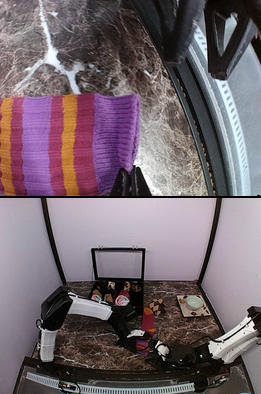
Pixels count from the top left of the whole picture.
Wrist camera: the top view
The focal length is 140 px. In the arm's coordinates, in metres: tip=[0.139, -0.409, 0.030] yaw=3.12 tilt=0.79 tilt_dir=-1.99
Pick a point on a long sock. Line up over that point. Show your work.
Long sock: pixel (61, 143)
Where the gripper would land: (123, 168)
Gap right in the picture ~ -0.049 m
Gap up in the picture ~ 0.021 m
Picture right, in the arm's axes = (cos(yaw), sin(yaw)) = (cos(3.12), sin(3.12)) = (-1.000, 0.022)
Picture up, in the arm's axes = (-sin(yaw), cos(yaw)) = (-0.022, -1.000)
Move = gap right * picture right + gap up * picture up = -0.049 * (-1.000, 0.022) + 0.021 * (-0.022, -1.000) = (0.049, -0.022) m
Goal = tip + move = (0.139, -0.409) + (0.049, -0.022) = (0.188, -0.431) m
Length of the move = sqrt(0.049**2 + (-0.022)**2) = 0.054 m
Lined up already (within 0.02 m)? 0.054 >= 0.02, so no
